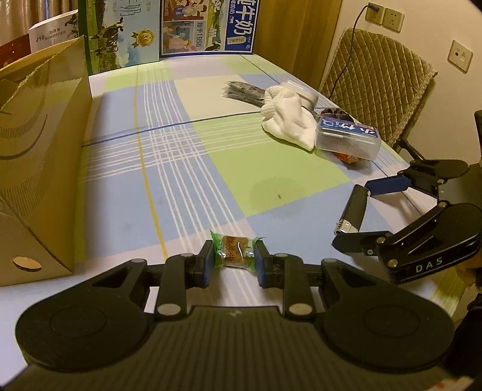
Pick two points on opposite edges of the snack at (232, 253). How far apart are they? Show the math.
Actual size ~ 2.2 cm
Edges: (231, 266), (235, 236)
Size in pixels = sqrt((235 - 231)**2 + (266 - 236)**2) = 30 px
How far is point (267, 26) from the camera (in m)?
0.64
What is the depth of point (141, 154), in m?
0.25
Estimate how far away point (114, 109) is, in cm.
31.6
